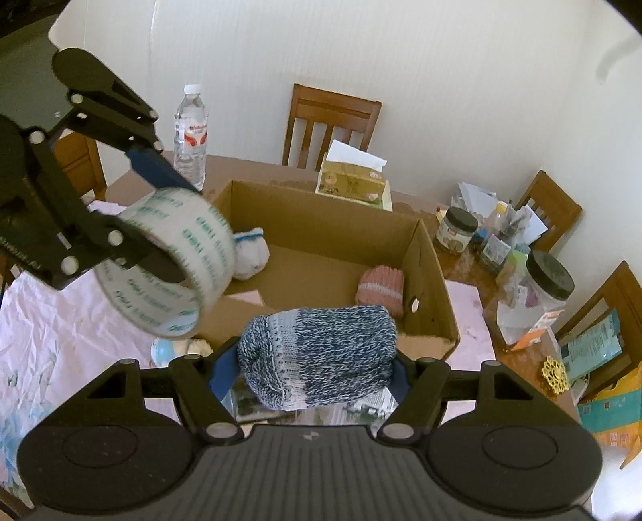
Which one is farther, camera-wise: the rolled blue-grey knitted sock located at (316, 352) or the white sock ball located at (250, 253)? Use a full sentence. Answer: Comparing the rolled blue-grey knitted sock located at (316, 352) with the white sock ball located at (250, 253), the object at greater depth is the white sock ball.
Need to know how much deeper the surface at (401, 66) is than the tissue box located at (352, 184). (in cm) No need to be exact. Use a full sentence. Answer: Relative to the tissue box located at (352, 184), the surface at (401, 66) is further back by 42 cm.
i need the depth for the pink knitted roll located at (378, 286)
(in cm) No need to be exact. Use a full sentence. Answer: Relative to the camera, the pink knitted roll located at (378, 286) sits at a depth of 40 cm.
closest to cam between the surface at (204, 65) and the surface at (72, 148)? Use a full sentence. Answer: Out of the surface at (204, 65) and the surface at (72, 148), closest to the camera is the surface at (72, 148).
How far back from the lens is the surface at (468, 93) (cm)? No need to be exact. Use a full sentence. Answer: The estimated depth of the surface at (468, 93) from the camera is 101 cm.
